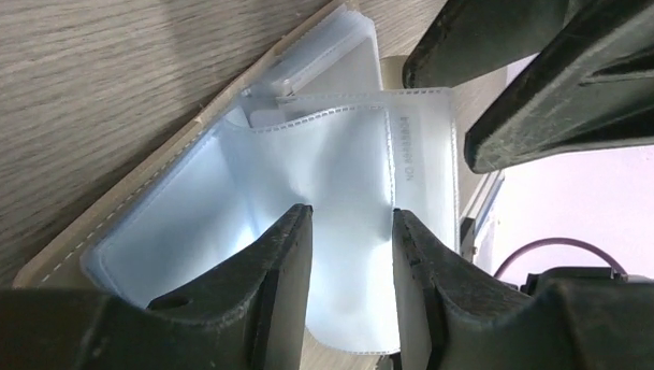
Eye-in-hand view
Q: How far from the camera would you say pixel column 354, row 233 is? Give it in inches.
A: 6.0
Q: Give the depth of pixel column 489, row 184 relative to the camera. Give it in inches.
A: 22.4
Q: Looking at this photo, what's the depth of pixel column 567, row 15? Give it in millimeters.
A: 154
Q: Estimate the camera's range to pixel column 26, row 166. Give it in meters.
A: 0.098
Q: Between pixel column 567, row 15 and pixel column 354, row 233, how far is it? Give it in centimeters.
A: 10.6
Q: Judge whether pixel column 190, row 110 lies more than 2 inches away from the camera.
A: yes
